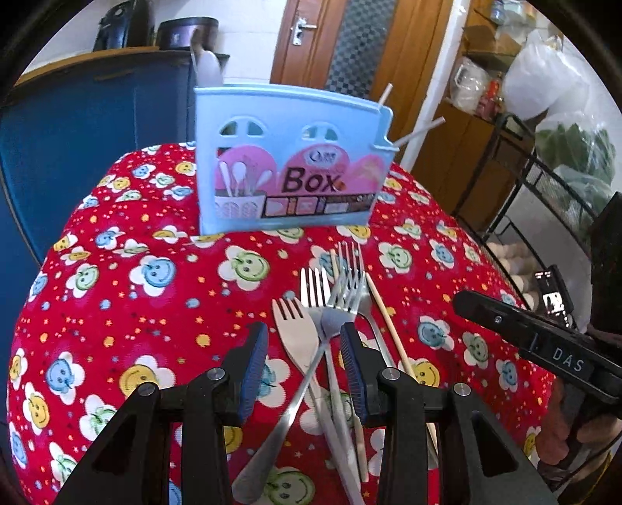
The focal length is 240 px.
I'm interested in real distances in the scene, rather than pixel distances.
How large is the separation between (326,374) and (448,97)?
137.1cm

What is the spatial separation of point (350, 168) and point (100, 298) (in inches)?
9.43

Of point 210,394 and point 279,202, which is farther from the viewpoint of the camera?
point 279,202

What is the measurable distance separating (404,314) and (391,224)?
0.456 ft

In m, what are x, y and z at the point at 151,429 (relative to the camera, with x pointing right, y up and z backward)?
(-0.048, -0.051, -0.050)

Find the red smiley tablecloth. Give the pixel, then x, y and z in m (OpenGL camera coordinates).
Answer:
(136, 272), at (-0.133, -0.005, -0.154)

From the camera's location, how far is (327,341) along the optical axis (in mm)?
160

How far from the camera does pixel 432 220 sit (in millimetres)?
333

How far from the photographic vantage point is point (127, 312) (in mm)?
138

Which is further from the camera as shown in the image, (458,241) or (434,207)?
(434,207)

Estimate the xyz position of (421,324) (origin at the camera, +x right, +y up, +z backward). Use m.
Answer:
(0.098, -0.050, -0.185)

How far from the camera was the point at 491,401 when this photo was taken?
0.446ft

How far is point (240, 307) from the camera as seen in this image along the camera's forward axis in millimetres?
167

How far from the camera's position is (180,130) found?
0.81 meters

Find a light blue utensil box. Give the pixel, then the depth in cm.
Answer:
(290, 157), 17.3 cm

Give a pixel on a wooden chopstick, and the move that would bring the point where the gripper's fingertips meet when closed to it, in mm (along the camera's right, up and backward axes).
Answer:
[386, 317], offset (64, -6, -52)

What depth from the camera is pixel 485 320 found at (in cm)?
12.4

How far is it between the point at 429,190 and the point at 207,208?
3.811ft

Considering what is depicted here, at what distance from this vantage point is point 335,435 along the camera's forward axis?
0.12 m

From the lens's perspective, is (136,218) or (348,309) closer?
(348,309)
